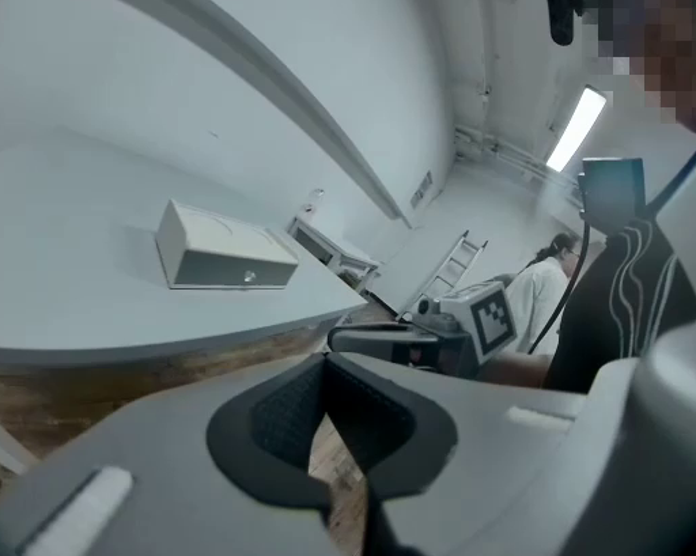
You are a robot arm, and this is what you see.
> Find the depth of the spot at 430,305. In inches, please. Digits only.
9.3
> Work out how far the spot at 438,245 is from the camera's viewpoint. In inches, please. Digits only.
118.1
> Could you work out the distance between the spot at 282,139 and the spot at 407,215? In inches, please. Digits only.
80.6
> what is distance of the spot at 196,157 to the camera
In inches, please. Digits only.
30.1
